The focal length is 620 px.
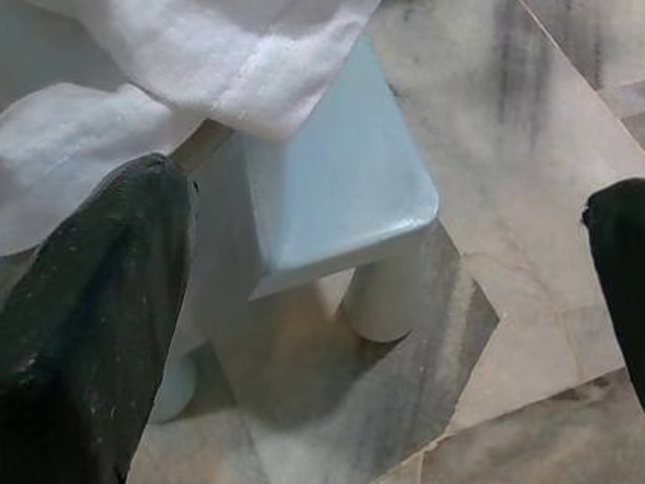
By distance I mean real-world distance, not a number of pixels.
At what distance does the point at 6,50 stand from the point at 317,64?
0.223 ft

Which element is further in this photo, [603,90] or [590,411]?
[603,90]

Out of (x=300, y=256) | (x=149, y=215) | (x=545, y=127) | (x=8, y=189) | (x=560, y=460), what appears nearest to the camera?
(x=149, y=215)

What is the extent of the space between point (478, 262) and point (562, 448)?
22.3cm

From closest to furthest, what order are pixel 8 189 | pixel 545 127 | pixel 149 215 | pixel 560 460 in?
pixel 149 215 < pixel 8 189 < pixel 560 460 < pixel 545 127

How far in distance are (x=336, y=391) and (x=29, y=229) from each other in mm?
594

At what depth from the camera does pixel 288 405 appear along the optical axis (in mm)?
690

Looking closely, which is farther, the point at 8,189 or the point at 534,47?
the point at 534,47

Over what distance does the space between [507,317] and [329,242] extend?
0.370m

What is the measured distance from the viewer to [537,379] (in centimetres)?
71.2

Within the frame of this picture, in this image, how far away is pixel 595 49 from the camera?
2.909 feet

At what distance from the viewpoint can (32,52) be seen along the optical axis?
0.134m

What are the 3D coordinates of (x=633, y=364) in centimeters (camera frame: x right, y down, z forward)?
(4.5, 1.8, 9.0)

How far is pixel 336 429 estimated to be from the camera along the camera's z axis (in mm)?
684

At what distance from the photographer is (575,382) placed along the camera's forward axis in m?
0.712

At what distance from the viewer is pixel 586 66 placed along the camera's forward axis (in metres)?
0.874

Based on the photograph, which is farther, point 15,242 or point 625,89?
point 625,89

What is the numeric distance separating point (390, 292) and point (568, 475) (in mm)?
286

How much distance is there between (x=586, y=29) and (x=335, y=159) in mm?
636

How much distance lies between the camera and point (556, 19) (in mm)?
902

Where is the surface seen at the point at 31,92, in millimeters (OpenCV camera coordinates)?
(-63, -32, 134)

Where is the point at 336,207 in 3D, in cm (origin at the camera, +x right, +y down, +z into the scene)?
(1.1, -2.5, 45.6)

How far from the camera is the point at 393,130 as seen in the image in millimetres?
487
